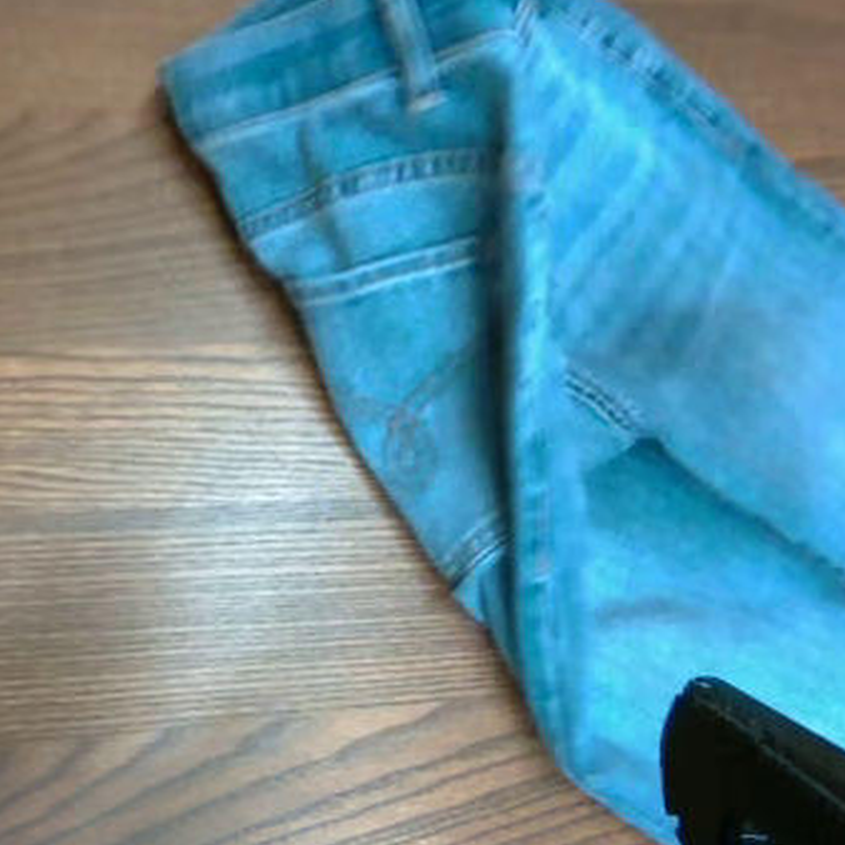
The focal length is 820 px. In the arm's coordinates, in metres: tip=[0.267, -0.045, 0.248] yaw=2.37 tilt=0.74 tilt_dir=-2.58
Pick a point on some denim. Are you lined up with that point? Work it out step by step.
Denim: pixel (733, 471)
Where the gripper would land if lowered straight down: (180, 652)
Gap right in the picture ~ 0.252 m
Gap up in the picture ~ 0.084 m
Picture right, in the arm's axes = (cos(yaw), sin(yaw)) = (cos(2.37), sin(2.37)) = (-0.717, 0.697)
Picture up, in the arm's axes = (-sin(yaw), cos(yaw)) = (-0.697, -0.717)
Move = gap right * picture right + gap up * picture up = 0.252 * (-0.717, 0.697) + 0.084 * (-0.697, -0.717) = (-0.239, 0.115) m
New position = tip + move = (0.267, -0.045) + (-0.239, 0.115) = (0.028, 0.070) m
Distance to move = sqrt((-0.239)**2 + 0.115**2) = 0.265 m
Lined up (within 0.02 m)? 0.265 >= 0.02, so no
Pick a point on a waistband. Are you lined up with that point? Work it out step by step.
Waistband: pixel (311, 41)
Where the gripper would land if lowered straight down: (180, 652)
Gap right in the picture ~ 0.040 m
Gap up in the picture ~ 0.259 m
Picture right, in the arm's axes = (cos(yaw), sin(yaw)) = (cos(2.37), sin(2.37)) = (-0.717, 0.697)
Picture up, in the arm's axes = (-sin(yaw), cos(yaw)) = (-0.697, -0.717)
Move = gap right * picture right + gap up * picture up = 0.040 * (-0.717, 0.697) + 0.259 * (-0.697, -0.717) = (-0.209, -0.158) m
New position = tip + move = (0.267, -0.045) + (-0.209, -0.158) = (0.058, -0.203) m
Distance to move = sqrt((-0.209)**2 + (-0.158)**2) = 0.262 m
Lined up (within 0.02 m)? 0.262 >= 0.02, so no
